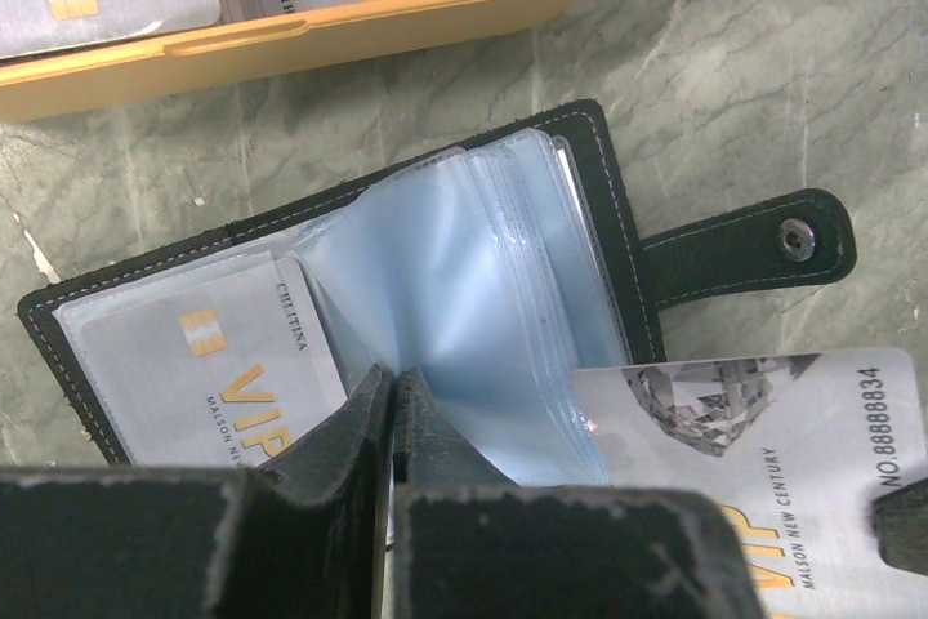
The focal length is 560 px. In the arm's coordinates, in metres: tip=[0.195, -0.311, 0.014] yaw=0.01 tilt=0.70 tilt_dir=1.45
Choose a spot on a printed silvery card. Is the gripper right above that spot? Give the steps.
Printed silvery card: pixel (785, 435)
Spot straight below the gripper: (396, 369)
Error right in the picture: about 0.061 m
Error up in the picture: about 0.008 m (as if seen from straight overhead; perspective puts the point's pixel below the landing spot)
Picture right, in the arm's axes = (cos(yaw), sin(yaw)) = (cos(0.01), sin(0.01)) = (1.000, 0.010)
Picture up, in the arm's axes = (-sin(yaw), cos(yaw)) = (-0.010, 1.000)
Move = error right * picture right + error up * picture up = 0.061 * (1.000, 0.010) + 0.008 * (-0.010, 1.000) = (0.061, 0.009) m
Target = tip + move = (0.195, -0.311) + (0.061, 0.009) = (0.256, -0.302) m
Distance to move = sqrt(0.061^2 + 0.009^2) = 0.062 m
Lined up (within 0.02 m)? 0.062 >= 0.02, so no
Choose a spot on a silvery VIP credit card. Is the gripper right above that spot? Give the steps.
Silvery VIP credit card: pixel (208, 364)
Spot straight below the gripper: (396, 369)
Error right in the picture: about -0.048 m
Error up in the picture: about 0.006 m
Picture right, in the arm's axes = (cos(yaw), sin(yaw)) = (cos(0.01), sin(0.01)) = (1.000, 0.010)
Picture up, in the arm's axes = (-sin(yaw), cos(yaw)) = (-0.010, 1.000)
Move = error right * picture right + error up * picture up = -0.048 * (1.000, 0.010) + 0.006 * (-0.010, 1.000) = (-0.048, 0.006) m
Target = tip + move = (0.195, -0.311) + (-0.048, 0.006) = (0.147, -0.305) m
Distance to move = sqrt((-0.048)^2 + 0.006^2) = 0.048 m
Lined up (within 0.02 m)? 0.048 >= 0.02, so no
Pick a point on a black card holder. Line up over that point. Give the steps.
Black card holder: pixel (697, 250)
Spot straight below the gripper: (396, 369)
Error right in the picture: about 0.076 m
Error up in the picture: about 0.035 m
Picture right, in the arm's axes = (cos(yaw), sin(yaw)) = (cos(0.01), sin(0.01)) = (1.000, 0.010)
Picture up, in the arm's axes = (-sin(yaw), cos(yaw)) = (-0.010, 1.000)
Move = error right * picture right + error up * picture up = 0.076 * (1.000, 0.010) + 0.035 * (-0.010, 1.000) = (0.076, 0.036) m
Target = tip + move = (0.195, -0.311) + (0.076, 0.036) = (0.271, -0.275) m
Distance to move = sqrt(0.076^2 + 0.036^2) = 0.084 m
Lined up before the move (within 0.02 m)? 0.084 >= 0.02, so no
